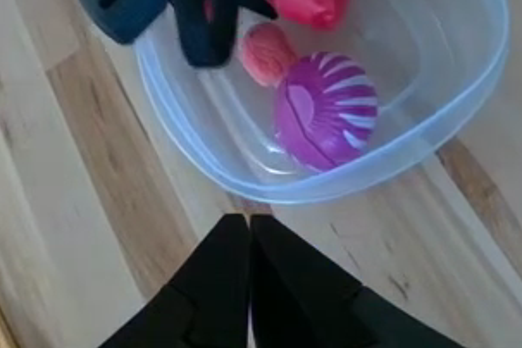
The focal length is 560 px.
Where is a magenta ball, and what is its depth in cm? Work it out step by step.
Pixel: (326, 100)
Endpoints: (319, 169), (332, 53)
Size in the image = sqrt((332 - 319)^2 + (169 - 53)^2) = 117 px
Physical size ≈ 5.6 cm
Depth = focal length * physical size / size in the image = 560 * 5.6 / 117 = 26.8 cm
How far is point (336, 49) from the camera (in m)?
0.289
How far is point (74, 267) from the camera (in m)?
0.301
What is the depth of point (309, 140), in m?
0.262
